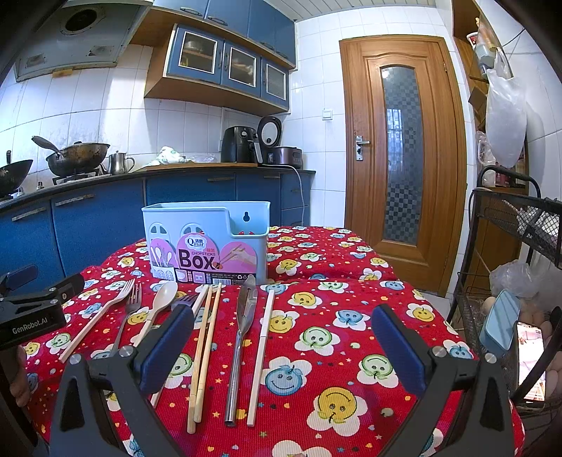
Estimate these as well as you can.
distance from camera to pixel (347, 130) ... 53 inches
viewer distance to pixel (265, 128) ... 59 inches
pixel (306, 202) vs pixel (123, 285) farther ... Pixel (306, 202)
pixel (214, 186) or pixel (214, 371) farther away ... Pixel (214, 186)
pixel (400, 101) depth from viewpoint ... 41 inches
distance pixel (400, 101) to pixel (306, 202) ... 41 inches
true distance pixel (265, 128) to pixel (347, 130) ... 25 inches
